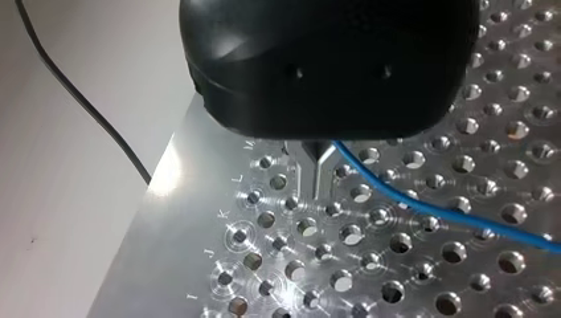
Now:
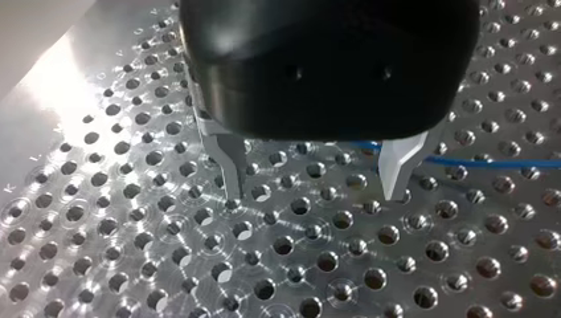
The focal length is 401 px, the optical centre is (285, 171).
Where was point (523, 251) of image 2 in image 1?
out of view
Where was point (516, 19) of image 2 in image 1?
out of view
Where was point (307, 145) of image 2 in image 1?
[546, 109]
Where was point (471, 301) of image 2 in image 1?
out of view
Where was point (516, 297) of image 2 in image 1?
out of view
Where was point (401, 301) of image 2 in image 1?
out of view
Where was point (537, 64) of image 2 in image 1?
out of view
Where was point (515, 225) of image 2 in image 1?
out of view
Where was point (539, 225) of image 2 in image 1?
out of view
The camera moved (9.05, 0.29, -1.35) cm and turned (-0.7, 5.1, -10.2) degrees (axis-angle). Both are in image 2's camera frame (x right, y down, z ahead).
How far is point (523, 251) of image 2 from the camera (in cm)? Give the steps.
In image 1: out of view, so can't triangulate
Estimated depth ≈ 16.3 cm
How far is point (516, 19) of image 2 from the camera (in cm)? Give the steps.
In image 1: out of view, so can't triangulate
Estimated depth ≈ 22.8 cm
